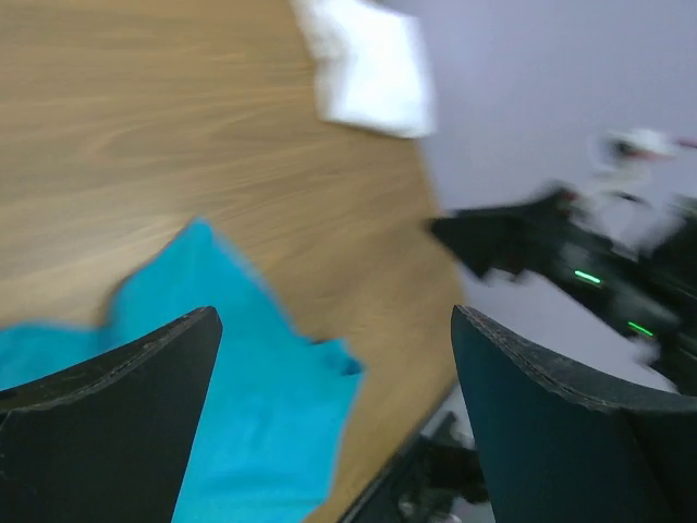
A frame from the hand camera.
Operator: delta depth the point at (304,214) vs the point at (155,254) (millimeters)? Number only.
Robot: 136
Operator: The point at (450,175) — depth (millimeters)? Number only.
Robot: 805
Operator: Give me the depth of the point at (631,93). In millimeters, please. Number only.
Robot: 613
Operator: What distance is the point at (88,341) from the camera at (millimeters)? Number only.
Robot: 330
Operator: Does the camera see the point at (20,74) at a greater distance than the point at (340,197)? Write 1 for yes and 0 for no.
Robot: 0
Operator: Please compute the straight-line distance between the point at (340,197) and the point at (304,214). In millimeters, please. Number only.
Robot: 72
